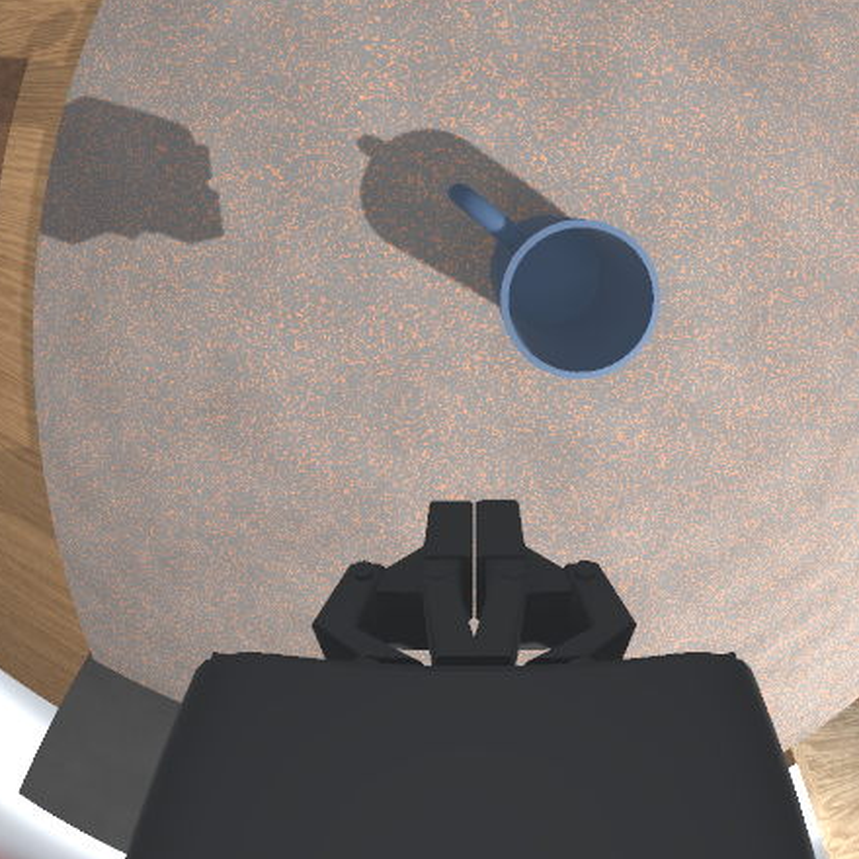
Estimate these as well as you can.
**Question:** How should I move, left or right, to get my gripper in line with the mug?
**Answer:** right

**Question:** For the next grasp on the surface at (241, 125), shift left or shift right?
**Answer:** left

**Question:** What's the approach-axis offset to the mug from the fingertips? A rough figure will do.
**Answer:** 17 centimeters

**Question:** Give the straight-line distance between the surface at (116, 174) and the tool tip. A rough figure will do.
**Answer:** 31 centimeters

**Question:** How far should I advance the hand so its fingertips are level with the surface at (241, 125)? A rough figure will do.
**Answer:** 17 centimeters

